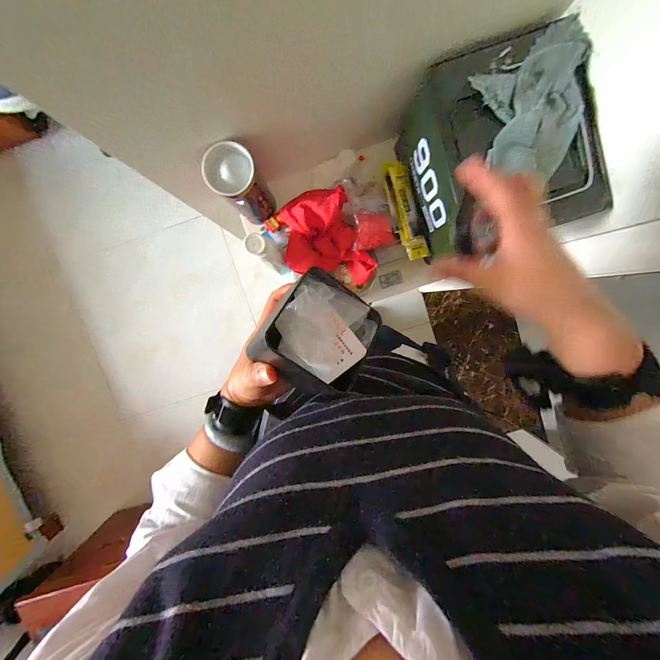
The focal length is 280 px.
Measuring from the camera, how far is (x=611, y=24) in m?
0.322

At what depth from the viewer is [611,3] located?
1.030 ft

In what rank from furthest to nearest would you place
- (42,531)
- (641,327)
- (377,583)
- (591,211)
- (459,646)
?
(641,327), (42,531), (591,211), (377,583), (459,646)

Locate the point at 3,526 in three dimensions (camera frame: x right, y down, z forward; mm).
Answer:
(-1381, 833, 1193)

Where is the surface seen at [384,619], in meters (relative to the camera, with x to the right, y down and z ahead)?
(0.026, 0.139, 0.135)

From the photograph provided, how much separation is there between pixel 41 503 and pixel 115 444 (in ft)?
1.171

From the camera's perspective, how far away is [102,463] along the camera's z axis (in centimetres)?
158.1

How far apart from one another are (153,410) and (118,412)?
6.98 inches

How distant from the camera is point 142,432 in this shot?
1.744 metres

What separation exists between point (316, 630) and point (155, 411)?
76.51 inches

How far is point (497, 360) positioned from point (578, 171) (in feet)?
0.916

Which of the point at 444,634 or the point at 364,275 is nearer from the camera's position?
the point at 444,634

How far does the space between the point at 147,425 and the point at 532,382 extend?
2.043 metres

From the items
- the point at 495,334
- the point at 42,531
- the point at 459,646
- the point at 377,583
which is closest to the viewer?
the point at 459,646

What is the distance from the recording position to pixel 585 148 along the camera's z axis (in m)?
0.350

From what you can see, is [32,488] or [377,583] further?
[32,488]

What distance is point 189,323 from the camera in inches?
60.71

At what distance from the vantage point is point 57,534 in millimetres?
1367

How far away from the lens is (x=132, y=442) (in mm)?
1710

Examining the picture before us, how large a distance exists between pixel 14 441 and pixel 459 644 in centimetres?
191.6

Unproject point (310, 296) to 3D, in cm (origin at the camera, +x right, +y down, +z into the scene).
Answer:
(-1.4, -2.4, 20.4)

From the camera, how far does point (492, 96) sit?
34.5 cm

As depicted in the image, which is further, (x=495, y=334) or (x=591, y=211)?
(x=591, y=211)
